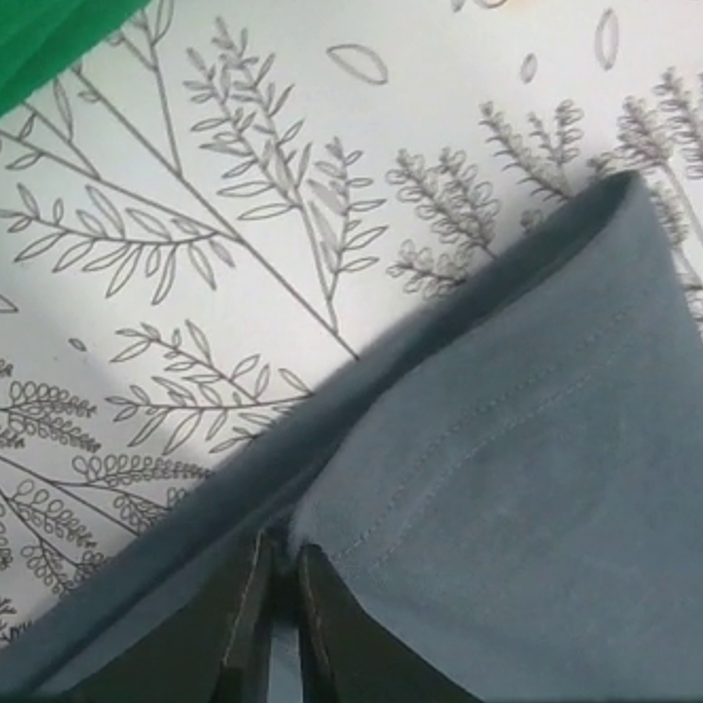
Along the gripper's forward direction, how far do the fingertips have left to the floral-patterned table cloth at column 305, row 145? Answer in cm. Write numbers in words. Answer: five centimetres
